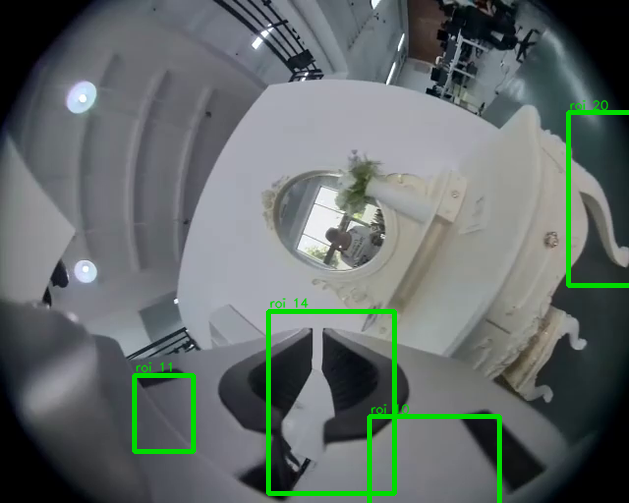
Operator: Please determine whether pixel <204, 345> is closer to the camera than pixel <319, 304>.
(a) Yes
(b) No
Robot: (b)
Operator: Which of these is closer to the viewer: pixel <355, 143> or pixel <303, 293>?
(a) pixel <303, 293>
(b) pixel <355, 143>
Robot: (b)
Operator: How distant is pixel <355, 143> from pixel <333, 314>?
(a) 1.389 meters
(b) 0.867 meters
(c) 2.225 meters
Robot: (b)
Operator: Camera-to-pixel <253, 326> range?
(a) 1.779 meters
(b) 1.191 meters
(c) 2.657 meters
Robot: (b)
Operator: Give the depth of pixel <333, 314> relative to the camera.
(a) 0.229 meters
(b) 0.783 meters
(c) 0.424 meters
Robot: (b)
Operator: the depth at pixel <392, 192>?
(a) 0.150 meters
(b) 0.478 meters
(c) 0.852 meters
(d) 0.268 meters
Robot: (b)
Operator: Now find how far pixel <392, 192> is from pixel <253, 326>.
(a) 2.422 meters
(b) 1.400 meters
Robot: (b)
